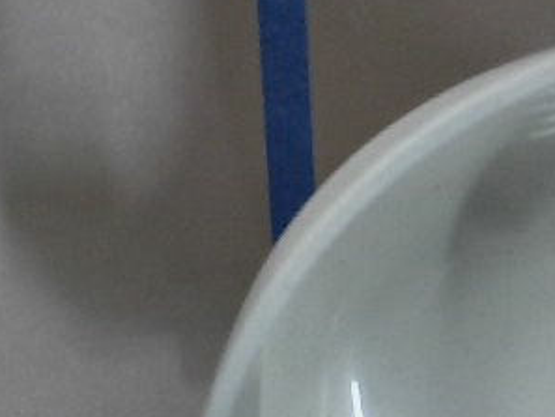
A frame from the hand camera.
camera to the surface at (544, 182) distance pls
167 millimeters

What distance separates the surface at (496, 176) from the camera?
165 millimeters

Please tell me the depth of the surface at (83, 85) as seen from the camera.
175 millimeters

What's the distance to the surface at (170, 14) from the camera position?
173 millimeters

Could you estimate how far the surface at (449, 290) is from the camera?
176 millimeters

What's the distance from my viewpoint to the surface at (77, 356)?
191 millimeters

the surface at (232, 49) further than 390 millimeters from cam
Write 1 for yes and 0 for no.
0

